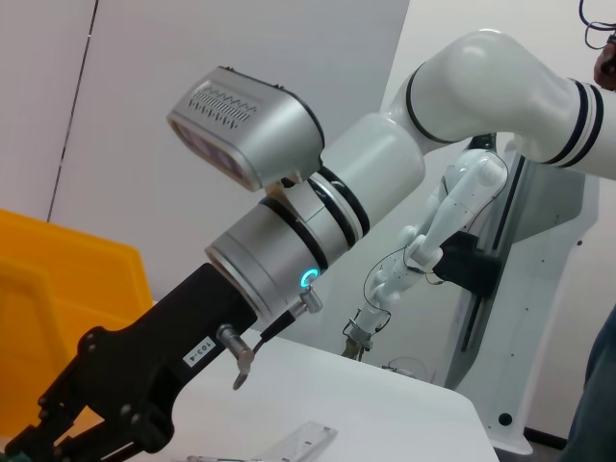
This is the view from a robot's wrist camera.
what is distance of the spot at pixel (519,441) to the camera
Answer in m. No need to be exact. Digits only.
1.92
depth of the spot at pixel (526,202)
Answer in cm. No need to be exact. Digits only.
192
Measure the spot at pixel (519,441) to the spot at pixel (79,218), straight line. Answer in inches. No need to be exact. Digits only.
65
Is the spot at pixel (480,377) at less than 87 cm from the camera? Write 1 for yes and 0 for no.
0
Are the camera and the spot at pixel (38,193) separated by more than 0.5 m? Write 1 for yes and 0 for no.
1
